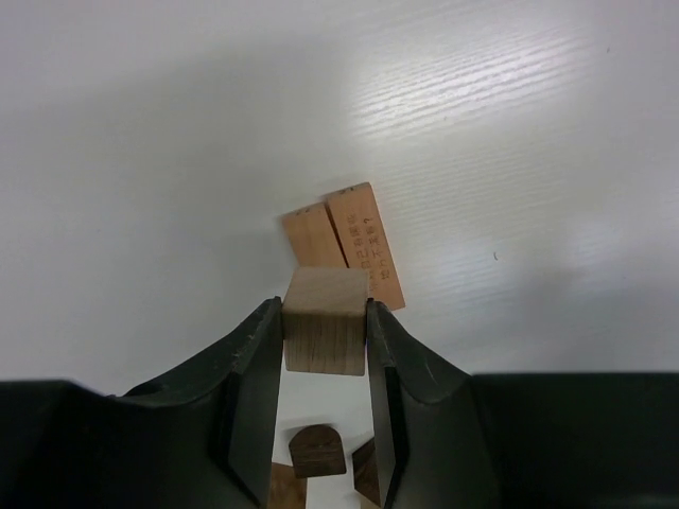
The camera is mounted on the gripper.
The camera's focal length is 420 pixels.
the dark brown curved block seen at (316, 451) grasp width ... 3.3 cm
